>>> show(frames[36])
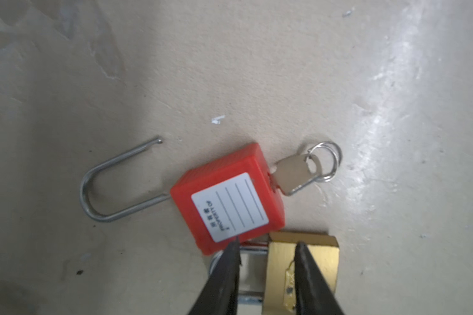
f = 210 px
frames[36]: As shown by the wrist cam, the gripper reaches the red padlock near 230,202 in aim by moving up.
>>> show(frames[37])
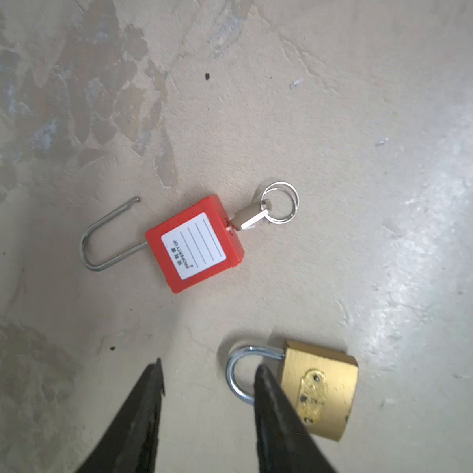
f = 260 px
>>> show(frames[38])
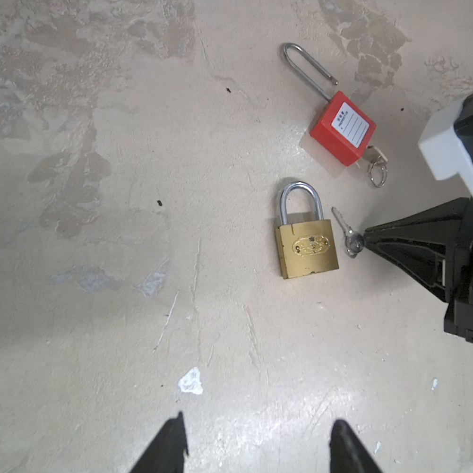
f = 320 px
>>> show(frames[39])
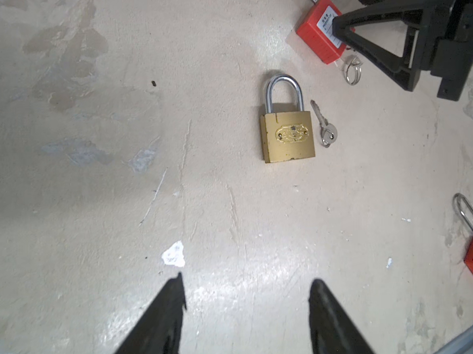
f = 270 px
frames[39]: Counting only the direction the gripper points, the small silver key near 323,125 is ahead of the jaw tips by 183 mm.
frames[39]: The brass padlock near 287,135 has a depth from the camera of 230 mm.
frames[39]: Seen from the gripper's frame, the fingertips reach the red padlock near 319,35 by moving 70 mm right, 58 mm up and 202 mm forward.
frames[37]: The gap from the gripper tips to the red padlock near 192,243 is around 70 mm.
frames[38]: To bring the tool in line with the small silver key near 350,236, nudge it right.
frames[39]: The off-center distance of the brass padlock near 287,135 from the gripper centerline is 37 mm right.
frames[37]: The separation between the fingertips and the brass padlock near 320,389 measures 90 mm.
